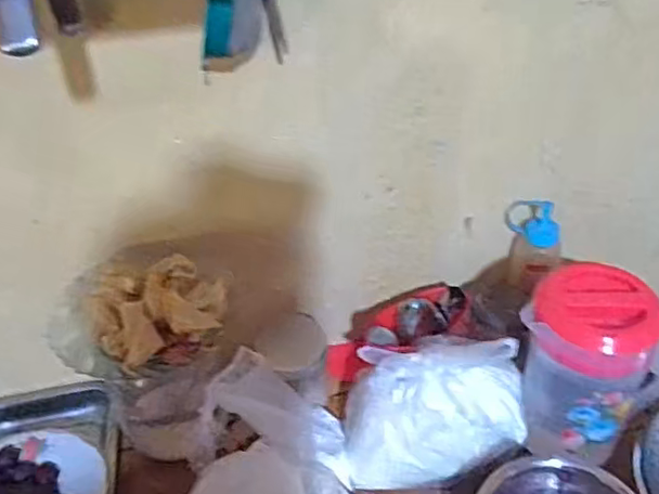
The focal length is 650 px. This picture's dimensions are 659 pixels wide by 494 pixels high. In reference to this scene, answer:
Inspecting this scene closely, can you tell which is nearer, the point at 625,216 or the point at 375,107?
the point at 375,107

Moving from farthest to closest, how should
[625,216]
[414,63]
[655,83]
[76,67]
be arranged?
1. [625,216]
2. [655,83]
3. [414,63]
4. [76,67]

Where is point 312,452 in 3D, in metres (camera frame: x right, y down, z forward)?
(-0.019, 0.232, 0.741)

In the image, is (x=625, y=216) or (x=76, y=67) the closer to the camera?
(x=76, y=67)

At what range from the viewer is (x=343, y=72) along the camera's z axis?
703 millimetres

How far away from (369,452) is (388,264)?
243 millimetres

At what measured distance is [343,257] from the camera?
2.813ft

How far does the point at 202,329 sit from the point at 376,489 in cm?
27.0

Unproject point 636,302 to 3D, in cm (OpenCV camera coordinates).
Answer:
(31.0, 5.6, 64.2)

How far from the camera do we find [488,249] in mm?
889

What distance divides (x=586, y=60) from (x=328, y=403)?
543 millimetres

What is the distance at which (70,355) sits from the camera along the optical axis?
63.9 centimetres

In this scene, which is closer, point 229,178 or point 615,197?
point 229,178

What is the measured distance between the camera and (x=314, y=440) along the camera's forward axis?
29.97 inches

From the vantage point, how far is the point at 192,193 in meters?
0.760

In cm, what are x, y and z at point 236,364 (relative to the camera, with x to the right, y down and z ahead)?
(-10.4, 13.3, 74.6)

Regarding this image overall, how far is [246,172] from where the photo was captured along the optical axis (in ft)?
2.531

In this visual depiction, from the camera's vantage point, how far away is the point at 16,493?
0.740 m

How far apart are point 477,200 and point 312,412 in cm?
34.1

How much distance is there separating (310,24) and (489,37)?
208mm

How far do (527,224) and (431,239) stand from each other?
137 mm

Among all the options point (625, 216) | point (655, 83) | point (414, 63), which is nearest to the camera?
point (414, 63)

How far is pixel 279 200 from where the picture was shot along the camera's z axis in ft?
2.649
